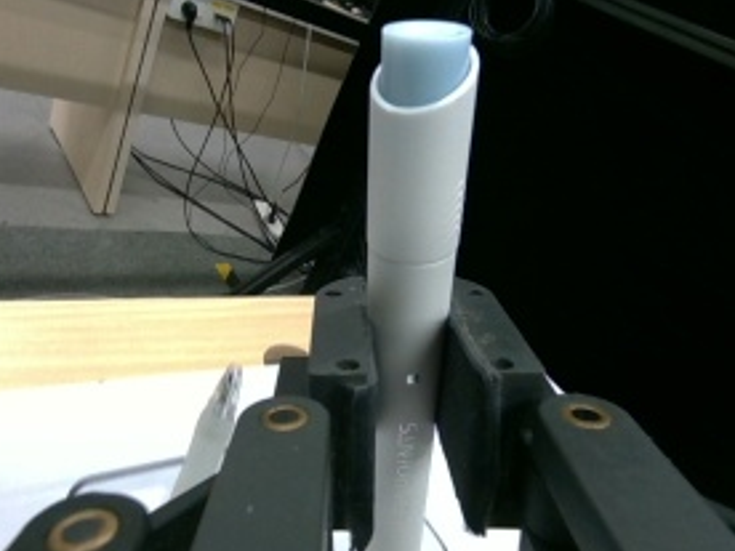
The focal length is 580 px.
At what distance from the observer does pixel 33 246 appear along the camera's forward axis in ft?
4.665

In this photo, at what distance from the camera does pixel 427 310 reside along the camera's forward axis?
9.2 centimetres

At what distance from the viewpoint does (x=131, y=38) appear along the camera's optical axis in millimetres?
1432

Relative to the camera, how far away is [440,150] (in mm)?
78

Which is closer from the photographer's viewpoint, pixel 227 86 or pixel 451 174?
pixel 451 174

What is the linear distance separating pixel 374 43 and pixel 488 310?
1.361m

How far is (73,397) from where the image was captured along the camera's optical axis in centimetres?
30.9

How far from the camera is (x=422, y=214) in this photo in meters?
0.082

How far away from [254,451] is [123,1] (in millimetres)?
1589

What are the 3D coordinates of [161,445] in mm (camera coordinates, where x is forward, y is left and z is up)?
(308, 112, -92)

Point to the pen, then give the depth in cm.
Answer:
(414,296), 9.0 cm

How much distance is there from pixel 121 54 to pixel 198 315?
1.261 m

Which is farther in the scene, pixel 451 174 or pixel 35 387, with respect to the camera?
pixel 35 387

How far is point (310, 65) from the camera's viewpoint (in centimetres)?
170.4

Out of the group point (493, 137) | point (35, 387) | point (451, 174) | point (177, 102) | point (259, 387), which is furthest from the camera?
point (177, 102)

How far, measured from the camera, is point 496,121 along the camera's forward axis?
128.8 centimetres

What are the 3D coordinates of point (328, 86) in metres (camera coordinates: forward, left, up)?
(1.775, 0.119, 0.578)

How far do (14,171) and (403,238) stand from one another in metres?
1.887
